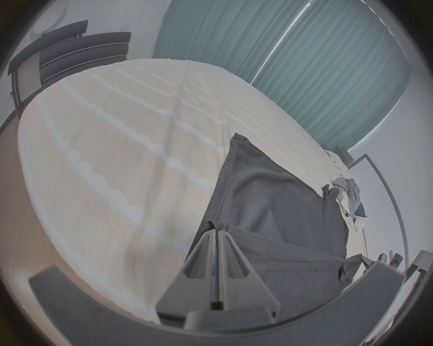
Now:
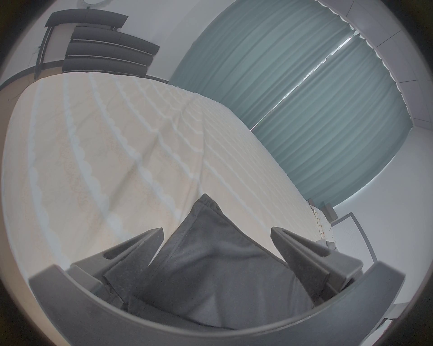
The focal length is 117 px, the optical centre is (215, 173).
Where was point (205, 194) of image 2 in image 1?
[236, 133]
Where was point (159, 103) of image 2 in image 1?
[162, 75]
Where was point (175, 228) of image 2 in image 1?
[223, 160]
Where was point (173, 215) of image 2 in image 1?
[217, 151]
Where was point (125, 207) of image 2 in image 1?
[178, 150]
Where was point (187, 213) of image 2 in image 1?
[227, 148]
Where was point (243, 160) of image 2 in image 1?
[254, 109]
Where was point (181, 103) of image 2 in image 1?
[181, 71]
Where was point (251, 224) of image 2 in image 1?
[278, 157]
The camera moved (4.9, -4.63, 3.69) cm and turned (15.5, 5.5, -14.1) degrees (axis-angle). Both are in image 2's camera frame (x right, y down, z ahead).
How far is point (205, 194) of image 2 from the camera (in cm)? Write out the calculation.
Match in image 1: (236, 133)
Lens distortion: small
Without the rotation = (236, 133) rotated by (-15.5, -5.5, 14.1) degrees = (229, 171)
Parallax in x = 229 − 205 = 24 px
Pixels from centre = 229 − 215 = 14 px
Depth = (focal length × move right − pixels from centre × move ahead) / parallax = (117 × 4.9 − 14 × 3.69) / 24 = (573.3 − 51.66) / 24 = 521.64 / 24 = 21.7 cm
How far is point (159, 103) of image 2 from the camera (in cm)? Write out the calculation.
Match in image 1: (162, 75)
Lens distortion: too large to triangulate
Depth ≈ 31.4 cm
